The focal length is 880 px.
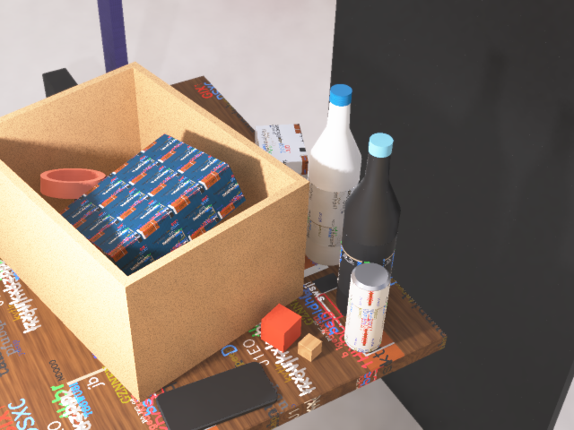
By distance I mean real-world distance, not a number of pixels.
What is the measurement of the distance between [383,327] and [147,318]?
34.4 centimetres

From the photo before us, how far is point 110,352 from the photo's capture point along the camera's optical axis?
3.860 ft

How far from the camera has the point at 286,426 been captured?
214.0 cm

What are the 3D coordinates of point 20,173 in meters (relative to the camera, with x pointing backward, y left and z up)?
(-1.343, 0.405, 0.063)

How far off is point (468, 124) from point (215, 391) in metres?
0.721

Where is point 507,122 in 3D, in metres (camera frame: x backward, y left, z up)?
(-1.512, -0.376, 0.159)

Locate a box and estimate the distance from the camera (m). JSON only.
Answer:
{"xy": [155, 203], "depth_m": 1.174}

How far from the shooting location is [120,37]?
2617 millimetres

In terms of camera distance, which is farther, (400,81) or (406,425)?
(406,425)

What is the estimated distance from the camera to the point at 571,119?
1.376 m

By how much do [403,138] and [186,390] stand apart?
82.7 centimetres

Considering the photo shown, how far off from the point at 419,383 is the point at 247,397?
992 millimetres

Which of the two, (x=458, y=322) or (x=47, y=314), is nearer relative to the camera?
(x=47, y=314)

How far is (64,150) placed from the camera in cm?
138.1

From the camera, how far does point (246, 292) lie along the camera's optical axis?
122.2cm

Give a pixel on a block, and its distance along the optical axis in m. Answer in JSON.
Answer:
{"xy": [309, 347], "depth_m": 1.228}

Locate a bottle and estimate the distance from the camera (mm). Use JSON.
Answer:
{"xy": [369, 219], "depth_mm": 1175}

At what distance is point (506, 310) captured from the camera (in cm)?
168.9

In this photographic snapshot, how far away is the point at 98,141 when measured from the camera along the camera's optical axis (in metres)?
1.420

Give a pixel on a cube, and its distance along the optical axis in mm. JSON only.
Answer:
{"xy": [281, 327], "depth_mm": 1231}
